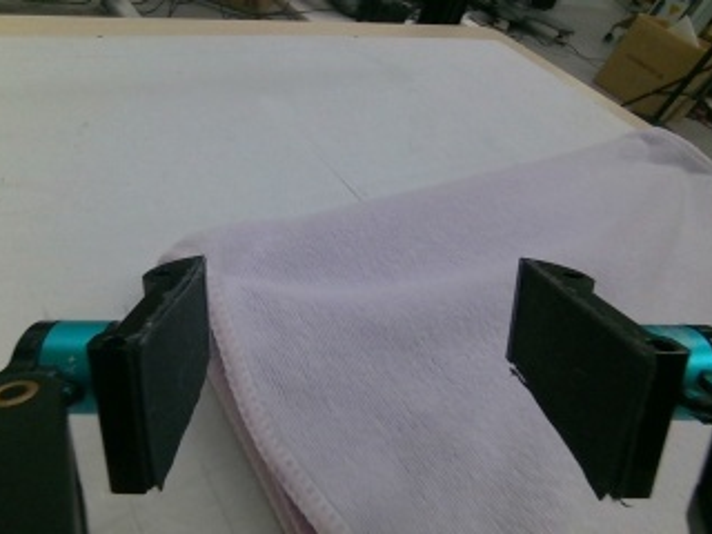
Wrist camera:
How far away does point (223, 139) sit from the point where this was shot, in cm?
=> about 24.0 cm
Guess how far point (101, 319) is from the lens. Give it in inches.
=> about 5.9 in
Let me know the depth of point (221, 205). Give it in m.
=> about 0.206 m
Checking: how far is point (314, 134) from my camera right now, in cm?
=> about 27.0 cm
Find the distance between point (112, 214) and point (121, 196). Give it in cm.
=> about 1.2 cm
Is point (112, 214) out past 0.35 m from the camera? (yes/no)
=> no
